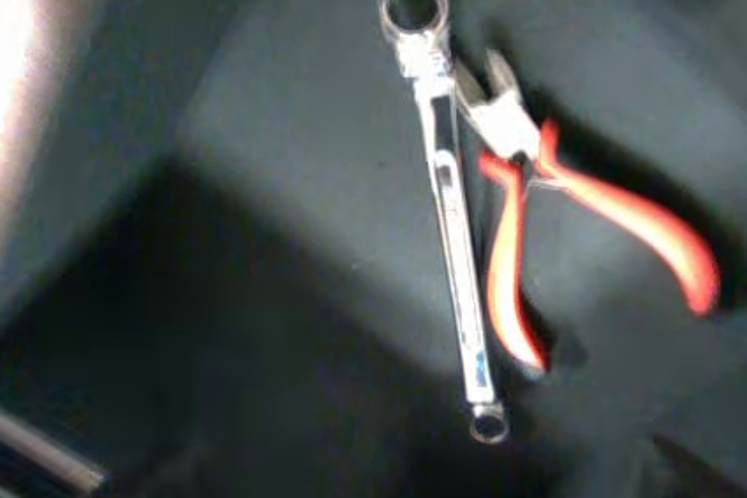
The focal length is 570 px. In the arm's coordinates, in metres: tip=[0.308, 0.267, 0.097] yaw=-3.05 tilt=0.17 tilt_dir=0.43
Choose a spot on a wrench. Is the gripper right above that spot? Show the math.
Wrench: at (450, 217)
Going straight down, the gripper lands at: (476, 212)
Offset right in the image ~ -0.008 m
Offset up in the image ~ -0.001 m
Image right, in the arm's axes = (cos(yaw), sin(yaw)) = (cos(-3.05), sin(-3.05)) = (-0.996, -0.091)
Image up, in the arm's axes = (-sin(yaw), cos(yaw)) = (0.091, -0.996)
Move = offset right * image right + offset up * image up = -0.008 * (-0.996, -0.091) + (-0.001) * (0.091, -0.996) = (0.008, 0.002) m
Target = tip + move = (0.308, 0.267) + (0.008, 0.002) = (0.316, 0.269) m
Length of the move = sqrt(0.008**2 + 0.002**2) = 0.008 m
Lined up (within 0.02 m)? 0.008 < 0.02, so yes
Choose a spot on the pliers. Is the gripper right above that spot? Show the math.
Pliers: at (605, 203)
Going straight down, the gripper lands at: (476, 212)
Offset right in the image ~ 0.039 m
Offset up in the image ~ 0.009 m
Image right, in the arm's axes = (cos(yaw), sin(yaw)) = (cos(-3.05), sin(-3.05)) = (-0.996, -0.091)
Image up, in the arm's axes = (-sin(yaw), cos(yaw)) = (0.091, -0.996)
Move = offset right * image right + offset up * image up = 0.039 * (-0.996, -0.091) + 0.009 * (0.091, -0.996) = (-0.038, -0.013) m
Target = tip + move = (0.308, 0.267) + (-0.038, -0.013) = (0.270, 0.254) m
Length of the move = sqrt((-0.038)**2 + (-0.013)**2) = 0.040 m
Lined up (within 0.02 m)? 0.040 >= 0.02, so no
